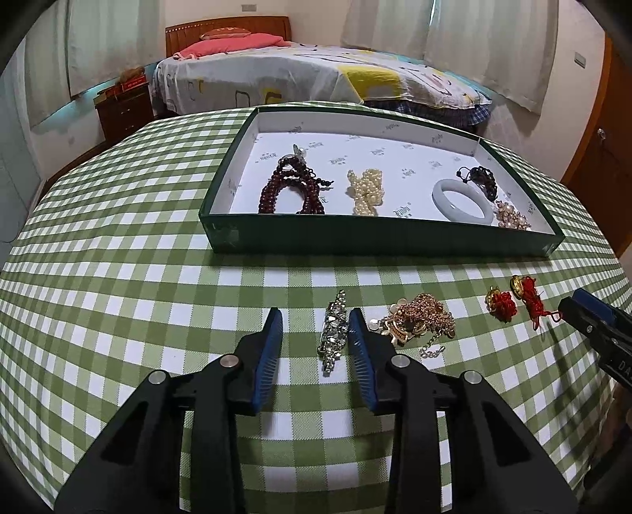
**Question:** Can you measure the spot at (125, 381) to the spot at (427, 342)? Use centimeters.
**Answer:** roughly 17.8 cm

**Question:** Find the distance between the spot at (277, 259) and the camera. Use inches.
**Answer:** That's 6.1 in.

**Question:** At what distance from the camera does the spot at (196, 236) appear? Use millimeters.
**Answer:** I'd estimate 165 mm.

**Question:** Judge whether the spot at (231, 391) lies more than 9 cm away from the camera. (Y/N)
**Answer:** N

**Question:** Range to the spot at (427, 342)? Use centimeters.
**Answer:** I'd estimate 12.4 cm.

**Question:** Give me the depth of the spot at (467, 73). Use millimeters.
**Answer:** Somewhere near 1030 mm.

